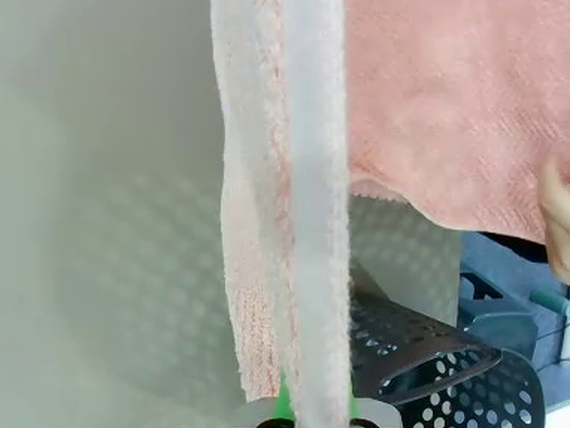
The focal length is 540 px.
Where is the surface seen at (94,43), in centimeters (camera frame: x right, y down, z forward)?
(-16.6, -14.9, 43.6)

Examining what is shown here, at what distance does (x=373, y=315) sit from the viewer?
1.483 feet

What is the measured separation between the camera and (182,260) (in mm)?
495

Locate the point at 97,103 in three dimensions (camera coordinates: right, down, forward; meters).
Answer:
(-0.164, -0.097, 0.447)

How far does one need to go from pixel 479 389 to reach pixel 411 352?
7.60 inches

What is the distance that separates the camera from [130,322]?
490mm

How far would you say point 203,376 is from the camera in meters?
0.522

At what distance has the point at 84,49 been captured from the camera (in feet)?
1.425

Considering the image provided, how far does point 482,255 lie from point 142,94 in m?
1.529

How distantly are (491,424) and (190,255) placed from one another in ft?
1.098

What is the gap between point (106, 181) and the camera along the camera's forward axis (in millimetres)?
462

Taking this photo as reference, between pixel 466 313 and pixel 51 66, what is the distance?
1.090 meters

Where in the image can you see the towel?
[293,161]

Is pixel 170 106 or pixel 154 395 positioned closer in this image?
pixel 170 106

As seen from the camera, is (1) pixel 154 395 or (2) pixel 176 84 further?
(1) pixel 154 395

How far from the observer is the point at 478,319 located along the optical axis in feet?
3.930

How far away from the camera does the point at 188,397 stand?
52.1cm
